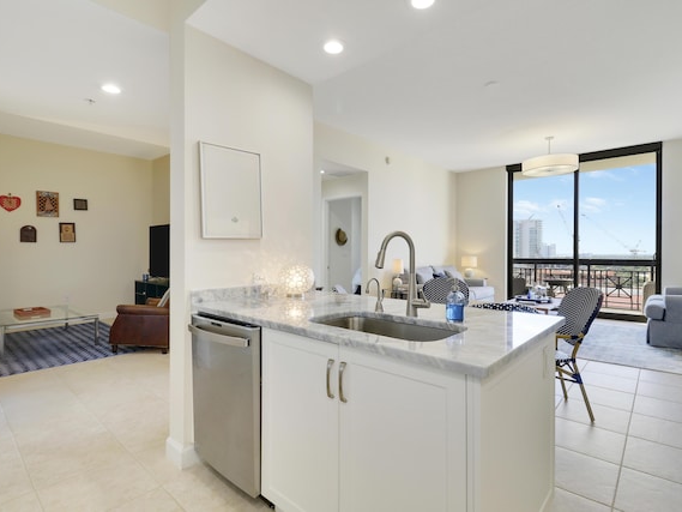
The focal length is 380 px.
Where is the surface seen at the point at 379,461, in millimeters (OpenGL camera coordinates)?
(133, -706, -1297)

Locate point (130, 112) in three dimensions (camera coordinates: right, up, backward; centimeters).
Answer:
(-233, 159, -420)

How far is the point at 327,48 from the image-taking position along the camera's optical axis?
8.09ft

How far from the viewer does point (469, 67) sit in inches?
135

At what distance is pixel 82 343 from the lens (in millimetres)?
4748

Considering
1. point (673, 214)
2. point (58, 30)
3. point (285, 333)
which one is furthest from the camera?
point (673, 214)

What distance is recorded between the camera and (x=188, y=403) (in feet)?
7.17

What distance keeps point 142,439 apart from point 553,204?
24.6 feet

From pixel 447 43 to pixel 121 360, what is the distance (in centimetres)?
443

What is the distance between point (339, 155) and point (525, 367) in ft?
14.5

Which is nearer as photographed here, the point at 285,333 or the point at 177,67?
the point at 285,333

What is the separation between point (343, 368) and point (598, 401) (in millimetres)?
2713

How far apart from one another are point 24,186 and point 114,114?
7.95 feet

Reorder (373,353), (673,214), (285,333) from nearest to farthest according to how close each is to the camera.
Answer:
(373,353) < (285,333) < (673,214)

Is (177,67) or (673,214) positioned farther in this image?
(673,214)

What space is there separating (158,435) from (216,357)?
1.02 metres

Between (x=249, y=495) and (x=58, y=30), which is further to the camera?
(x=58, y=30)

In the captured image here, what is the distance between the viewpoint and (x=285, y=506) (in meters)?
1.64

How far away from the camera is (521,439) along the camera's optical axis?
53.8 inches

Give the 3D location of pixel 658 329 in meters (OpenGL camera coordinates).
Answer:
(3.85, -0.88, -4.51)

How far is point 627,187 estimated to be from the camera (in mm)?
6446

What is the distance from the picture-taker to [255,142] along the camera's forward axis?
8.29ft

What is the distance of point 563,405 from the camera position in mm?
2935
